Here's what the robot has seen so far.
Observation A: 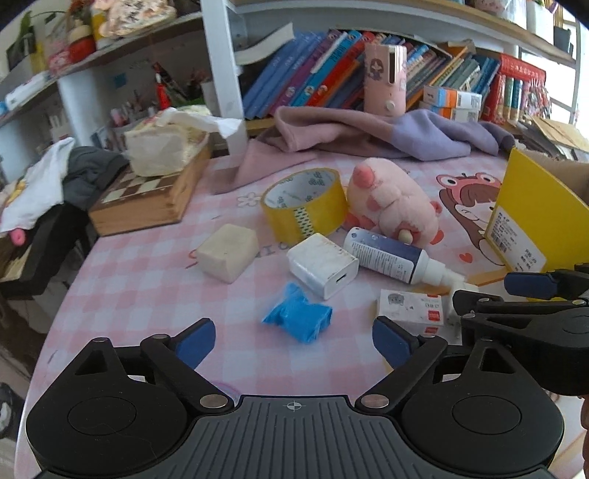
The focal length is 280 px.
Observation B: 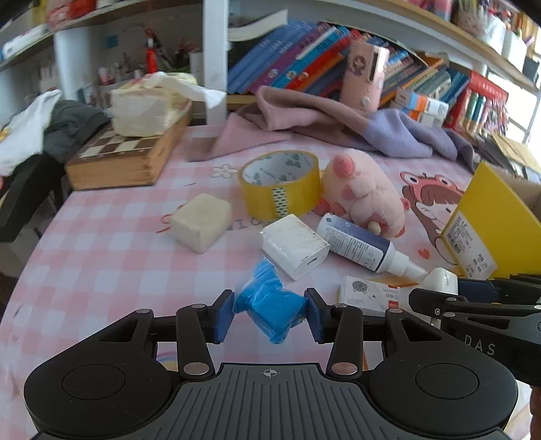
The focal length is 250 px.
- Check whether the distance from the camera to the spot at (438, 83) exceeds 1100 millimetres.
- no
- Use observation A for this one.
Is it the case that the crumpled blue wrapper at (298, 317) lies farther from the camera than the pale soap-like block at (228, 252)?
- no
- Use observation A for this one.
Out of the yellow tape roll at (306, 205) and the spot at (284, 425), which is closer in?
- Going with the spot at (284, 425).
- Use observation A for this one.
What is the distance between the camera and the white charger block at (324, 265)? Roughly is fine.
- The camera is 236 millimetres from the white charger block at (324, 265).
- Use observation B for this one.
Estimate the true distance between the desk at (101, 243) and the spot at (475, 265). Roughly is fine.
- Somewhere around 424 millimetres.
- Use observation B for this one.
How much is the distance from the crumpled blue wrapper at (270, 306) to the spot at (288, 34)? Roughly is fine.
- They're about 540 millimetres apart.
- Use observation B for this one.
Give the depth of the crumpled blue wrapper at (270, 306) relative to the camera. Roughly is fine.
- The camera is 134 millimetres from the crumpled blue wrapper at (270, 306).
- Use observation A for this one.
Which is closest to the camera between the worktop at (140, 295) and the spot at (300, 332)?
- Closer: the spot at (300, 332)
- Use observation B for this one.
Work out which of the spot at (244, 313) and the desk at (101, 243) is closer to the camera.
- Should be the spot at (244, 313).
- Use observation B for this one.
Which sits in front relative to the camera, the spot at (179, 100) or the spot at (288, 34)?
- The nearer one is the spot at (179, 100).
